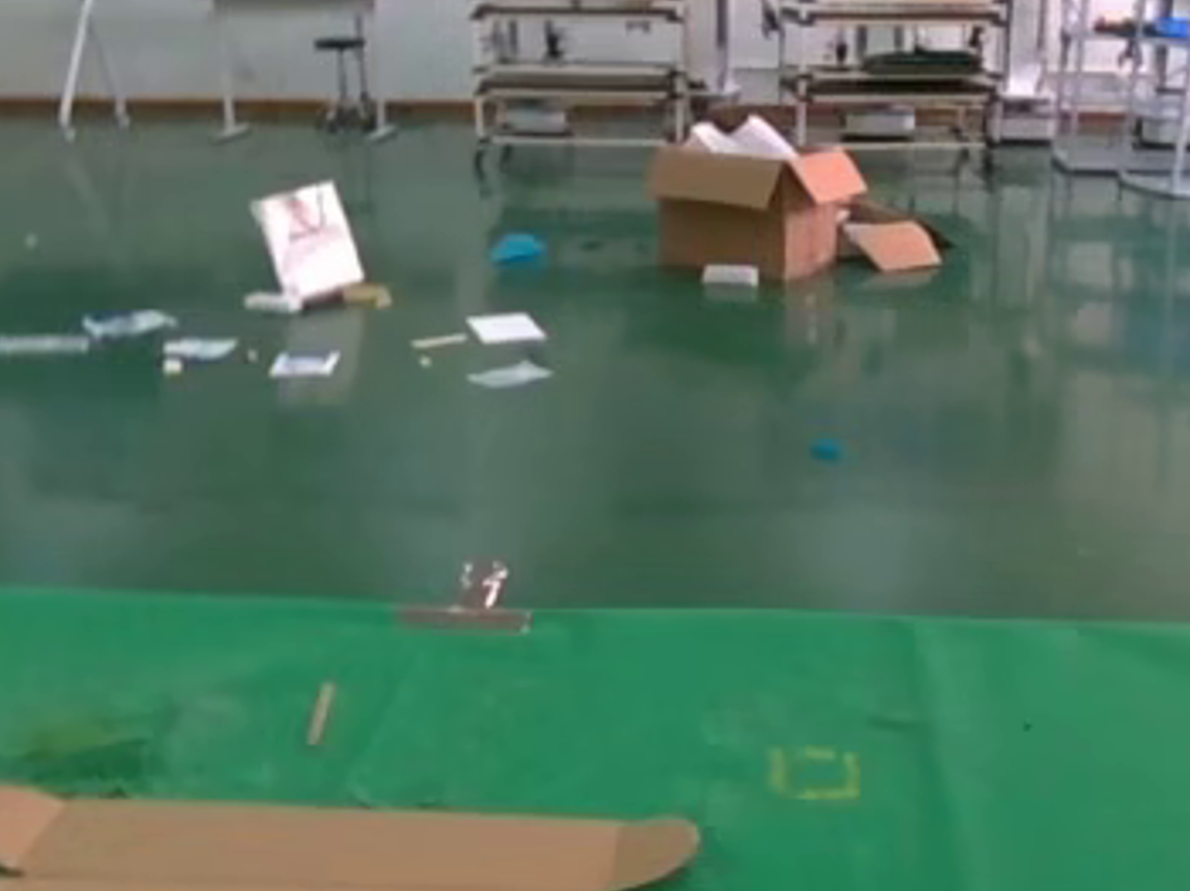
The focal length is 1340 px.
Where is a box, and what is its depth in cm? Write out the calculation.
Position in the image: (763, 212)
Opposite edges: (662, 209), (839, 217)
Span in the image = √((839 − 662)² + (217 − 209)²) = 177 px
Physical span ≈ 56.7 cm
Depth = focal length × physical span ÷ span in the image = 1340 × 56.7 ÷ 177 = 429.3 cm
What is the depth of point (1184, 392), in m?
3.516
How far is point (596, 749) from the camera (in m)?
0.612
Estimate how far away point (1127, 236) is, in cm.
509.3
